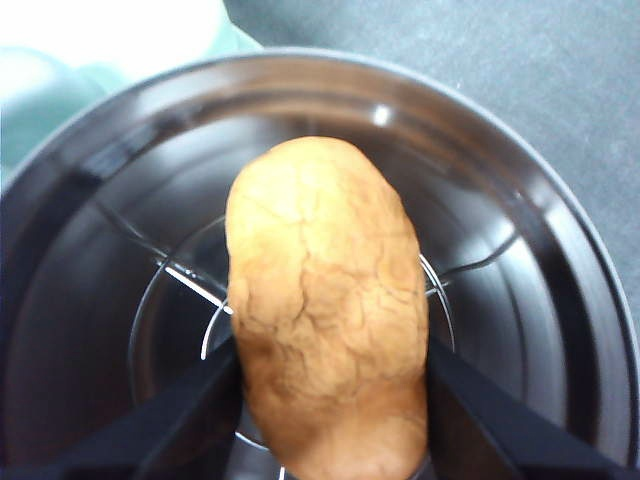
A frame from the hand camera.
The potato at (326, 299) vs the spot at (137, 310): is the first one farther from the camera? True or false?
false
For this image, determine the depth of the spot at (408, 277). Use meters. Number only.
0.105
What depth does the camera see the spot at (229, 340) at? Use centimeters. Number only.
11.4
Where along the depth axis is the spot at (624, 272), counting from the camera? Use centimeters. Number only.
24.6
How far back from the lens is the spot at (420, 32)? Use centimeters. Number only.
25.8
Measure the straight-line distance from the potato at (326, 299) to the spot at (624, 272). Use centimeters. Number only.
21.9
